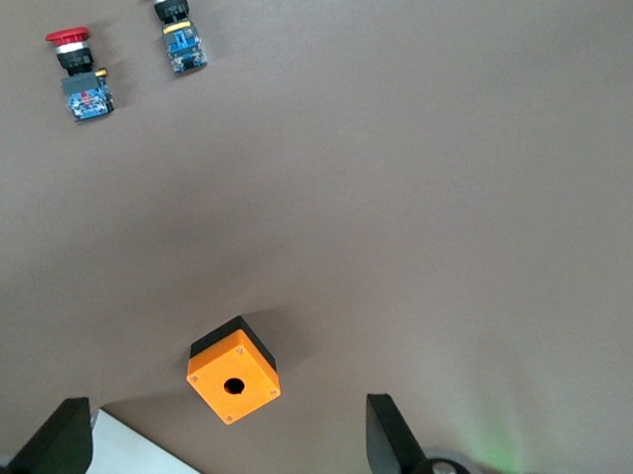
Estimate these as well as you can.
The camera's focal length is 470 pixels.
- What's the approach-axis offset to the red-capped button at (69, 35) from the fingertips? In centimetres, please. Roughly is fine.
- About 27 centimetres along the axis.
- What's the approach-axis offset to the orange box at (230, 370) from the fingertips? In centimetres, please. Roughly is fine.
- About 31 centimetres along the axis.
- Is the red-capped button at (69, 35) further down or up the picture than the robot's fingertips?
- The red-capped button at (69, 35) is further up in the picture.
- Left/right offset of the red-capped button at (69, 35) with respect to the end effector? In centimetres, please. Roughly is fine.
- I'd say 15 centimetres to the left.
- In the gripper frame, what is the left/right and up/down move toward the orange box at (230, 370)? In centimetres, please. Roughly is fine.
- Go 2 centimetres to the left and 12 centimetres down.
